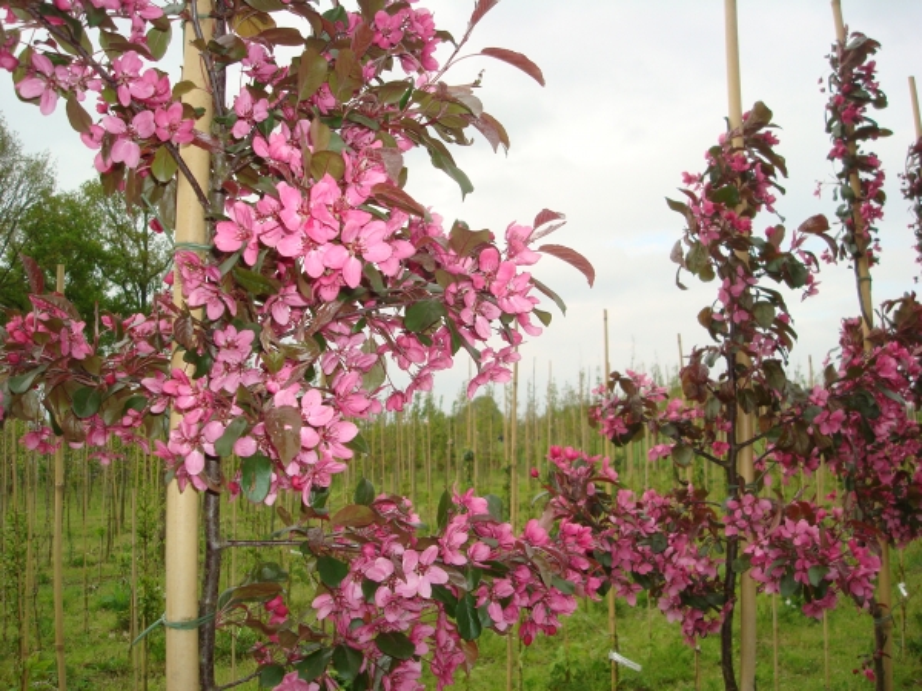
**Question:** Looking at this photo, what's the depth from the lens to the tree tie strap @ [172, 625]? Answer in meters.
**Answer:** 0.979 m.

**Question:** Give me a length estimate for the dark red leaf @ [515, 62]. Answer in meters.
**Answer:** 0.065 m.

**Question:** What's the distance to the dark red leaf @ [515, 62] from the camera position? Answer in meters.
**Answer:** 0.966 m.

